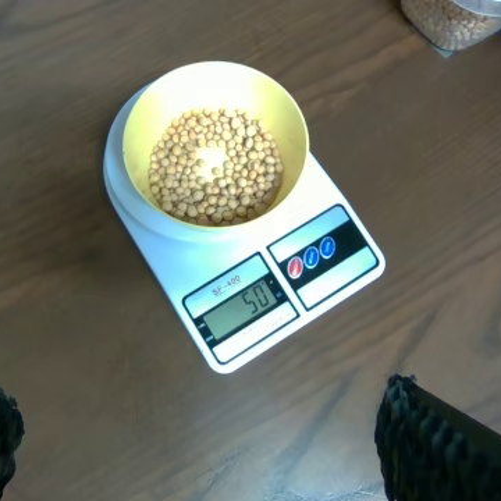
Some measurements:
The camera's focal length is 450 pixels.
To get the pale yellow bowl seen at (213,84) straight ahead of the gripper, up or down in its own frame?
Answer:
up
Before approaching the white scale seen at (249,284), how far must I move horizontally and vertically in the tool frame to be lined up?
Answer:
right: 1.4 inches, then down: 3.6 inches
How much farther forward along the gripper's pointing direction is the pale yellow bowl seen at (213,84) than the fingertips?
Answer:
10.4 inches
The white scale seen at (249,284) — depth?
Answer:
12.8 inches
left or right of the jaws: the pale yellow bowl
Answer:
right
